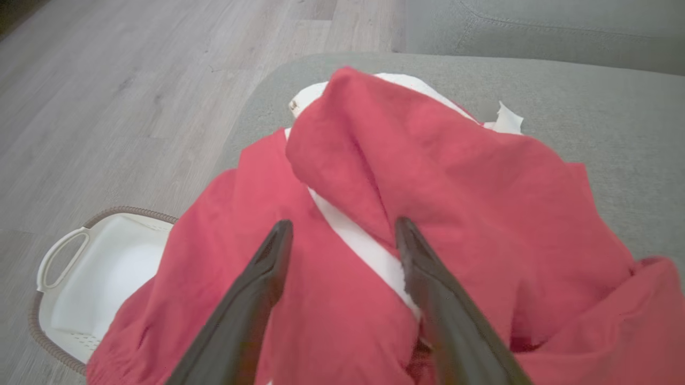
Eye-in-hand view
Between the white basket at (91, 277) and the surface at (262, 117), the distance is 0.46 m.
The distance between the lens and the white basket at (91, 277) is 0.44 m.
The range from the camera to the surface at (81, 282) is 0.43 m.
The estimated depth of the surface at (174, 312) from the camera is 0.13 m.
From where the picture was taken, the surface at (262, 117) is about 0.26 m away.
